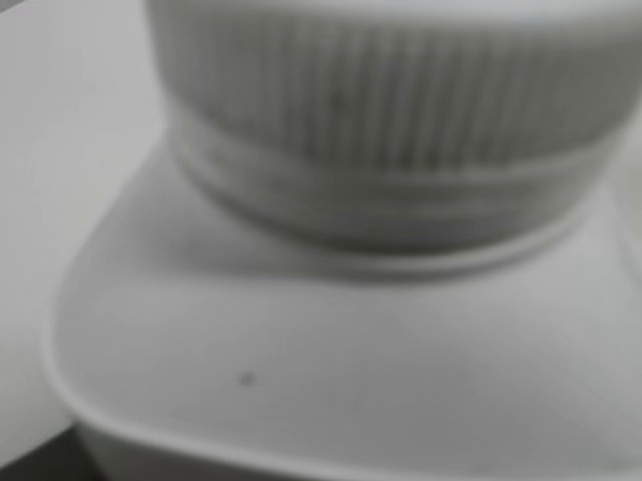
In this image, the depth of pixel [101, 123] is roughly 20.1 centimetres.
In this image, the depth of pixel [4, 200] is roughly 16.7 centimetres.
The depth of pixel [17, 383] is 12.3 centimetres.
